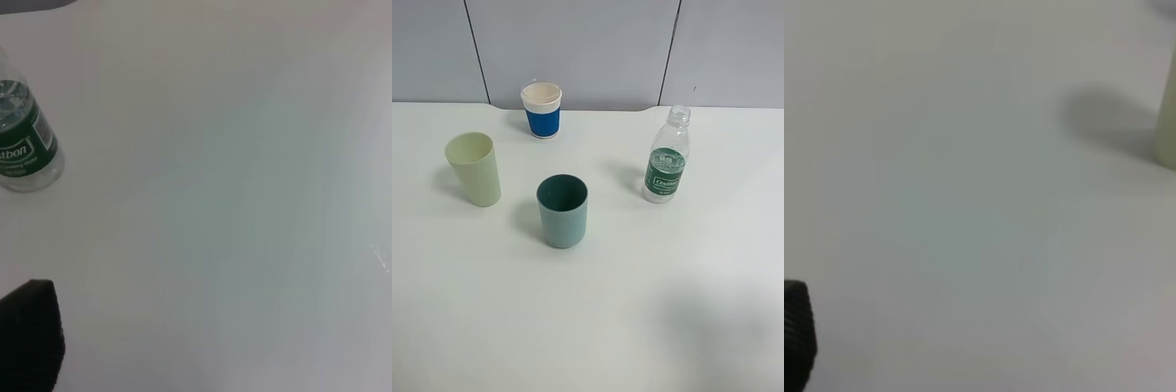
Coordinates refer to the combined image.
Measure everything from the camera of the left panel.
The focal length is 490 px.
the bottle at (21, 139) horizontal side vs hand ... left
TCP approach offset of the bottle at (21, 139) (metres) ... 0.242
